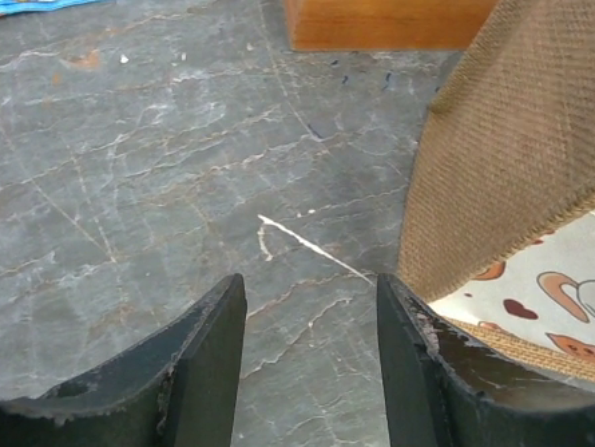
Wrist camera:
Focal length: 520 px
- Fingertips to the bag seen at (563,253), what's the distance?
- 90 millimeters
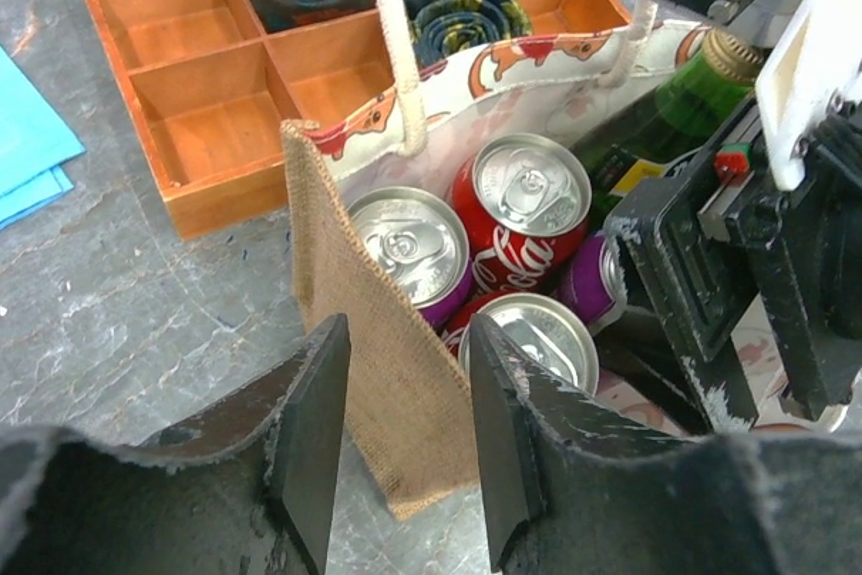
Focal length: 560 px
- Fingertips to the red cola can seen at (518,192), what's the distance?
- 111 millimeters
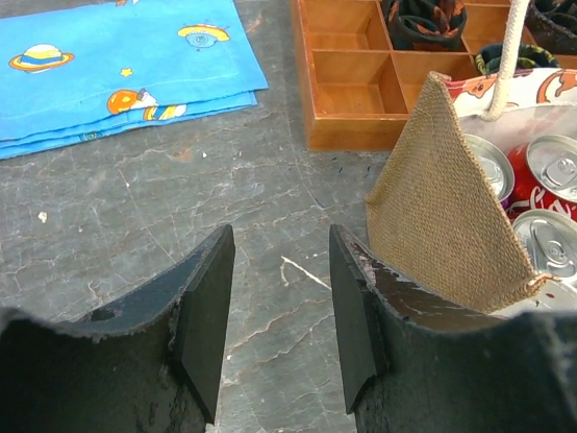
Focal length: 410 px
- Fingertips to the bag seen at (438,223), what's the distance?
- 133 millimeters
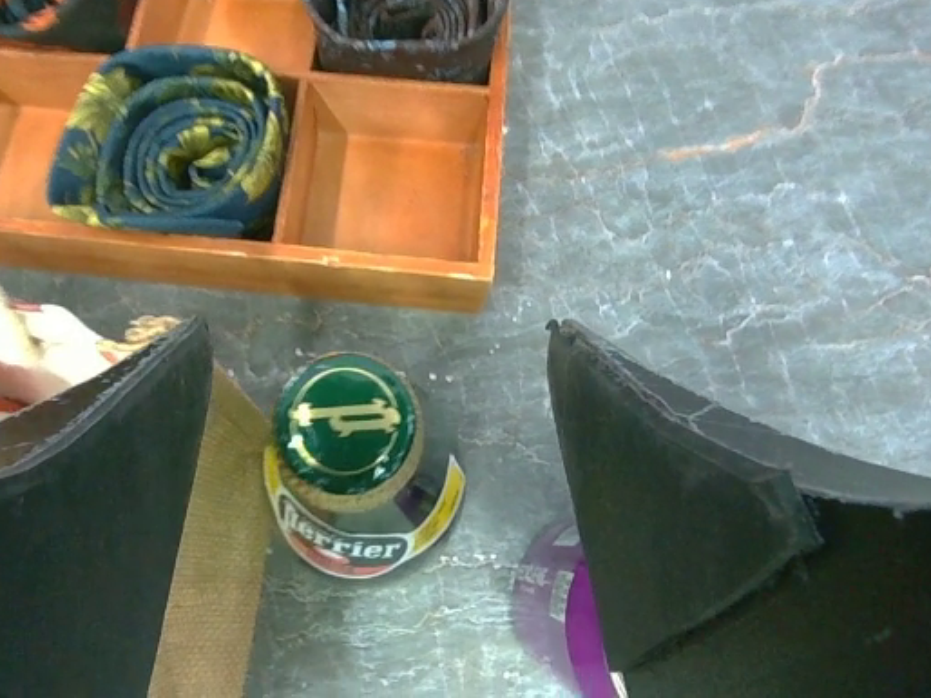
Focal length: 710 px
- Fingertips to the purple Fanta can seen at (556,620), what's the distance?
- 110 millimeters
